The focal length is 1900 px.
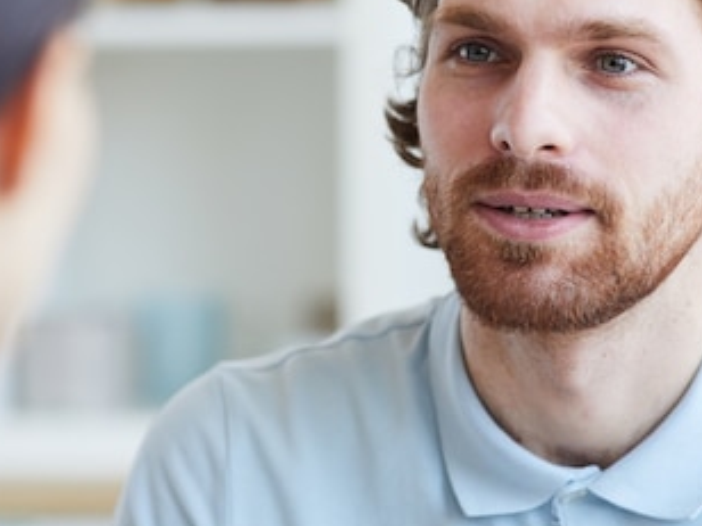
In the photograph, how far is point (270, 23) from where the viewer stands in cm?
268

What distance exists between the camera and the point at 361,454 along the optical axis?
4.85 ft

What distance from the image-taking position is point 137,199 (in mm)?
2925

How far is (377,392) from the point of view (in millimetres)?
1512

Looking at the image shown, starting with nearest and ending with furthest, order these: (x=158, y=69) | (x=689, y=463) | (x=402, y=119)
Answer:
(x=689, y=463)
(x=402, y=119)
(x=158, y=69)

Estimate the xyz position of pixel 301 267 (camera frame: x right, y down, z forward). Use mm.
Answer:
(-74, 7, 2909)

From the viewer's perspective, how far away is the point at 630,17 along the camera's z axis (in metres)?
1.41

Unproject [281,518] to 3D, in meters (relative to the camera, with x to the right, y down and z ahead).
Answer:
(-0.05, 0.20, 1.47)

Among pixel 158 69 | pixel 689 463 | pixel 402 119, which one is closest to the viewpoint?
pixel 689 463

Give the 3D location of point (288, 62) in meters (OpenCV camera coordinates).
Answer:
(-0.10, -0.31, 2.89)

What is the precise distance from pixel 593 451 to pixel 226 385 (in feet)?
1.00

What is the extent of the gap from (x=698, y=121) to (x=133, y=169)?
159 centimetres

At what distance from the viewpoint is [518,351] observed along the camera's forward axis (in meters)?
1.44

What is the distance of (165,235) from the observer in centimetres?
292

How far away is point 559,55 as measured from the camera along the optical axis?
1.41 metres

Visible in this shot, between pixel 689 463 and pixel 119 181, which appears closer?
pixel 689 463

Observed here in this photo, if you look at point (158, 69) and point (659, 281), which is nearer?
point (659, 281)

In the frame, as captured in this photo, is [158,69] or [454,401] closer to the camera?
[454,401]

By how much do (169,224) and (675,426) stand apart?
5.28ft

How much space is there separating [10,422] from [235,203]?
0.47 m

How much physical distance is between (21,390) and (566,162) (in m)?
1.65

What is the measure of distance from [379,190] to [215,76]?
1.38 ft

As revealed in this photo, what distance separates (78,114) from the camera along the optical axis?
681mm
